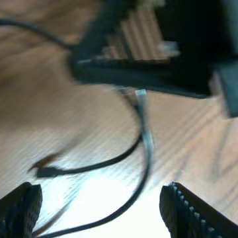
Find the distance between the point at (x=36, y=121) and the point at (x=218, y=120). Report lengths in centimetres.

~21.8 cm

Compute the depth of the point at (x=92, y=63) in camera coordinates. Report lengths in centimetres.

~12.0 cm

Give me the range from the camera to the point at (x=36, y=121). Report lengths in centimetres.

~19.4 cm

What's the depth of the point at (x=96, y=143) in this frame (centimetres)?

~21.6 cm

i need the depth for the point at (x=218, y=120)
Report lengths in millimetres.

~278 mm

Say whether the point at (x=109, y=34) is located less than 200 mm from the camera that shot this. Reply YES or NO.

YES

